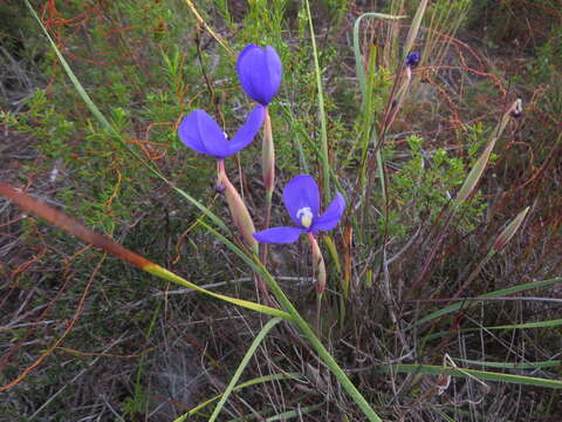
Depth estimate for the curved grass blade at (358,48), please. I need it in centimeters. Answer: 39.6 cm
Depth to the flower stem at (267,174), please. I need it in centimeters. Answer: 33.3 cm
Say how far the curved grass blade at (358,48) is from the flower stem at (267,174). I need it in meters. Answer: 0.113 m
